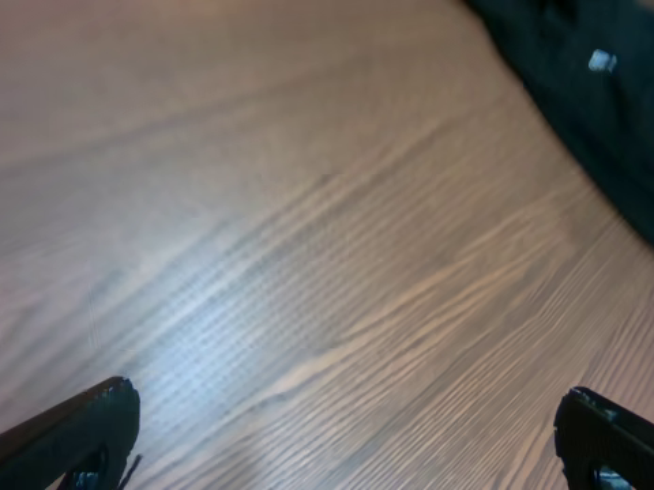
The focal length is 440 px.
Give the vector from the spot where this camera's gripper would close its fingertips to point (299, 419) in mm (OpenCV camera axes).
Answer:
(-23, 87, 211)

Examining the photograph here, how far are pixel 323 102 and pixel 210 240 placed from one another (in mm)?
170

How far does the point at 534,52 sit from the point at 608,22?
178mm

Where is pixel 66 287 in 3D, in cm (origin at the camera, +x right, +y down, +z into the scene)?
(-16.2, 2.7, 28.2)

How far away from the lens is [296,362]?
0.319 metres

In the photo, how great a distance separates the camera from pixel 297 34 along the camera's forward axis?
0.421m

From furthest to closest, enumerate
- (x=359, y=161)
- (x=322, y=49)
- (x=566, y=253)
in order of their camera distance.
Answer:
(x=566, y=253) > (x=322, y=49) > (x=359, y=161)

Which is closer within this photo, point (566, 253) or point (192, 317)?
point (192, 317)

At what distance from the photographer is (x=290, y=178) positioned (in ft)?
1.203

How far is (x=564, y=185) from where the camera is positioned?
1.632ft

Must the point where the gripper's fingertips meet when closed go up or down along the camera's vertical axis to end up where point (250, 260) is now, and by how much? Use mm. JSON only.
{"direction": "up", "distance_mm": 22}

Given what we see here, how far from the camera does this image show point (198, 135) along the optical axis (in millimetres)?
349

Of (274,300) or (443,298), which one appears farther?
(443,298)

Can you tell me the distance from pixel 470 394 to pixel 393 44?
1.172 ft

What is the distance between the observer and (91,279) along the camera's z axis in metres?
0.289

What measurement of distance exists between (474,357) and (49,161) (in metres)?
0.355

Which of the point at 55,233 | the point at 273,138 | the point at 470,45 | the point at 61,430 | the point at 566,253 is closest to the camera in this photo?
the point at 61,430

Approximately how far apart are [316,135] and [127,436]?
1.076 ft

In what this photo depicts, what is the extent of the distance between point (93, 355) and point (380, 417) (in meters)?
0.199

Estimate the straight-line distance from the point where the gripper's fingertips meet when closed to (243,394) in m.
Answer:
0.223

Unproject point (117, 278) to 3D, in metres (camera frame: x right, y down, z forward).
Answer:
(-0.136, 0.022, 0.295)

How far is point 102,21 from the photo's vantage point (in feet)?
1.153

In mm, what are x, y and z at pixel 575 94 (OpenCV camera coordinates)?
(309, -187, 531)

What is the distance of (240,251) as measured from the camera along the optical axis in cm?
33.1

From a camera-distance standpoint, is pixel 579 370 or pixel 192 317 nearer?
pixel 192 317

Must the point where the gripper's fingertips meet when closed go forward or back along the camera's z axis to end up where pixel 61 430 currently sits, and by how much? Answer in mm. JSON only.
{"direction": "back", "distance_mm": 22}

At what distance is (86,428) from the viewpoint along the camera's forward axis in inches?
3.13
